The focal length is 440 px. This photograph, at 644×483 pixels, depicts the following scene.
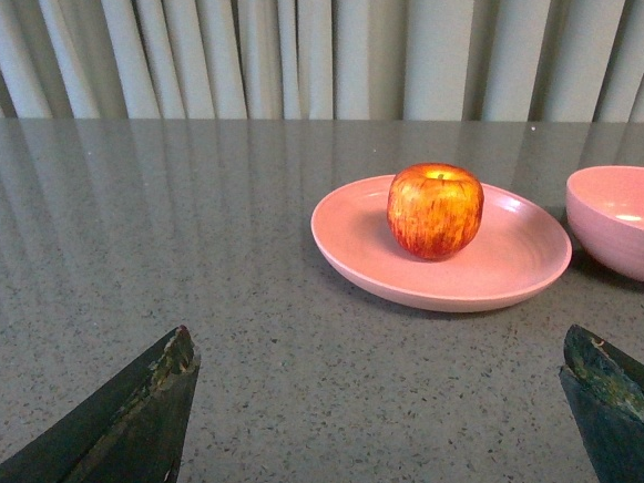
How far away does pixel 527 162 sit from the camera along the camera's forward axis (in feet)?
1.820

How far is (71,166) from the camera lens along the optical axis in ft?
1.754

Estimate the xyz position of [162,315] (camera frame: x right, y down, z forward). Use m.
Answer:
(-0.105, 0.049, 0.293)

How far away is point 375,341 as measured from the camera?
270 mm

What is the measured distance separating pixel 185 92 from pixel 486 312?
0.587 meters

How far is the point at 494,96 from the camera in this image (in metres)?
0.703

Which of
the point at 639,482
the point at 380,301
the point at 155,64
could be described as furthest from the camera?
the point at 155,64

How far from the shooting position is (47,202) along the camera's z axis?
0.446 m

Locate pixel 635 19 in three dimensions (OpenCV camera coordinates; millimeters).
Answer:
(454, -322, 624)

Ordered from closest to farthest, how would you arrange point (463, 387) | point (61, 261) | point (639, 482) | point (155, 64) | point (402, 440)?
point (639, 482) → point (402, 440) → point (463, 387) → point (61, 261) → point (155, 64)

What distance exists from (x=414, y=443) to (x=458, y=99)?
61.0 centimetres

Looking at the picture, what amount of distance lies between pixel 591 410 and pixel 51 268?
1.195 feet

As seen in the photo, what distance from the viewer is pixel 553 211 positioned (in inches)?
16.82

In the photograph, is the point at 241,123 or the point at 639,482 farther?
the point at 241,123

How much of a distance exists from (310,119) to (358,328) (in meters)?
0.502

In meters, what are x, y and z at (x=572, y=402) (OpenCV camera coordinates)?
(0.054, 0.035, 0.094)

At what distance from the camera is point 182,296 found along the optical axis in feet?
1.021

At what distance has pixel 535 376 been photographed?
0.246m

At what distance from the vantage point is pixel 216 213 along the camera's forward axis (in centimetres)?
42.4

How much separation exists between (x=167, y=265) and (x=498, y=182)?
0.363 meters

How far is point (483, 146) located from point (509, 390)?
0.444 meters

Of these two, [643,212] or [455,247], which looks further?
[643,212]

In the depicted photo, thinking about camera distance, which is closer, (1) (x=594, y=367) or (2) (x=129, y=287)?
(1) (x=594, y=367)
